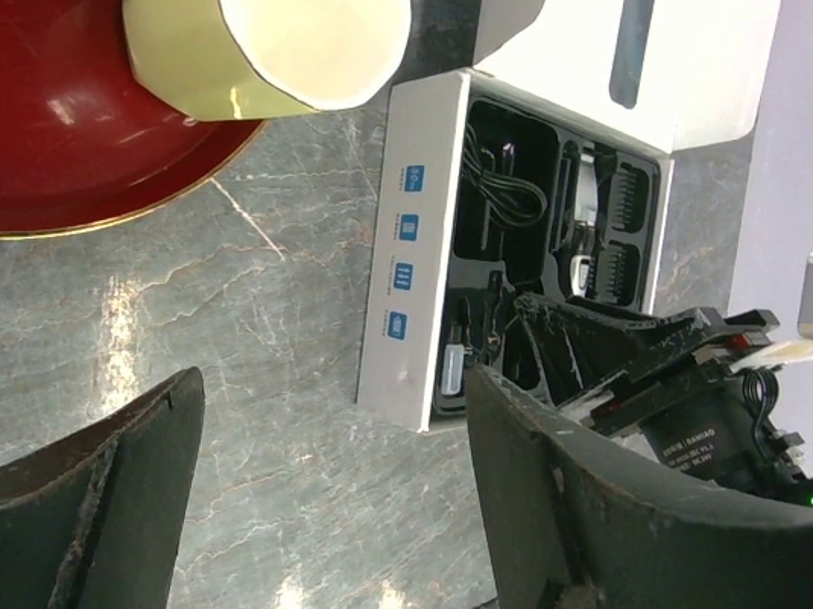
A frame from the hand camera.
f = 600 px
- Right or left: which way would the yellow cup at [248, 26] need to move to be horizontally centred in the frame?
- right
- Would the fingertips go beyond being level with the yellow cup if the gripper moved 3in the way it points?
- no
